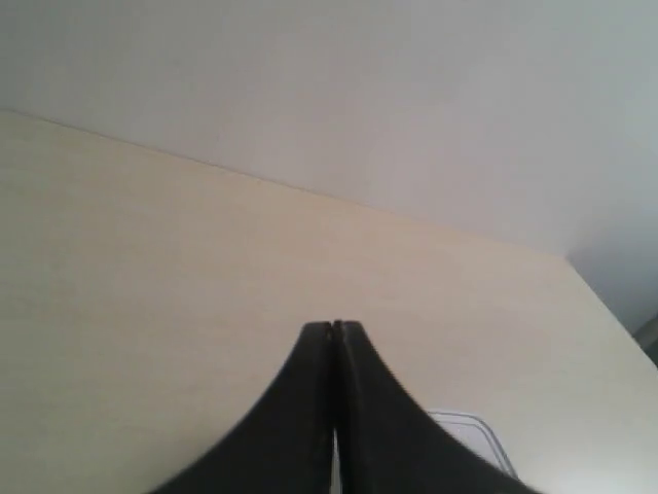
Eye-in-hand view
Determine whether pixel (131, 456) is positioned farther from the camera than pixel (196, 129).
No.
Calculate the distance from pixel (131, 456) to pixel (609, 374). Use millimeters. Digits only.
720
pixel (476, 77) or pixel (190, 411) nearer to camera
pixel (190, 411)
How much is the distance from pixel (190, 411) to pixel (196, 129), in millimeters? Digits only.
369
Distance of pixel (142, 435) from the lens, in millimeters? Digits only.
377
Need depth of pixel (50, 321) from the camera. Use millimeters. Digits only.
410
